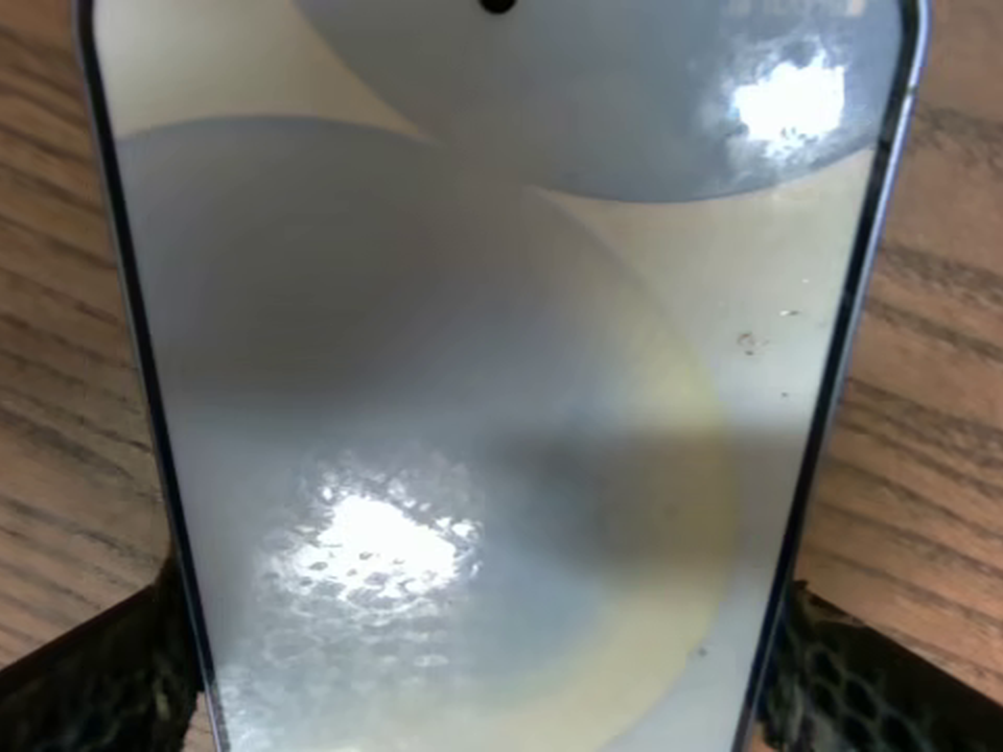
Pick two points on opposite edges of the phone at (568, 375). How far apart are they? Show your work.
True size ≈ 7.5 cm
Edges: (143, 375), (843, 375)
Size in the image = 843 − 143 = 700 px
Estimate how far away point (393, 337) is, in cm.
7.0
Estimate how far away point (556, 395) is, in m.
0.073
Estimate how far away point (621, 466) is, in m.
0.077
